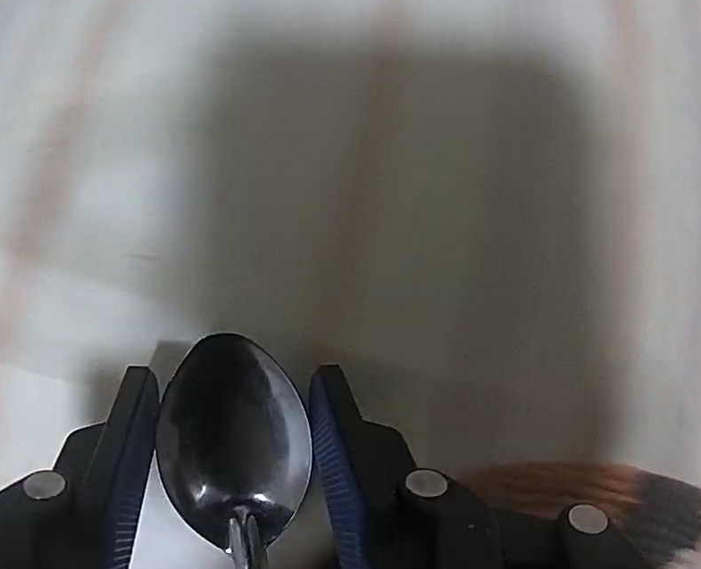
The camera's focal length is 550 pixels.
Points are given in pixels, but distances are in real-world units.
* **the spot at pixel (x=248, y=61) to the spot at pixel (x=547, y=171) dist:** 3 inches
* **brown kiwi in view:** no
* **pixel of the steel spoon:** (x=231, y=449)
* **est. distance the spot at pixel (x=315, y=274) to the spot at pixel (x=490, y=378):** 2 inches
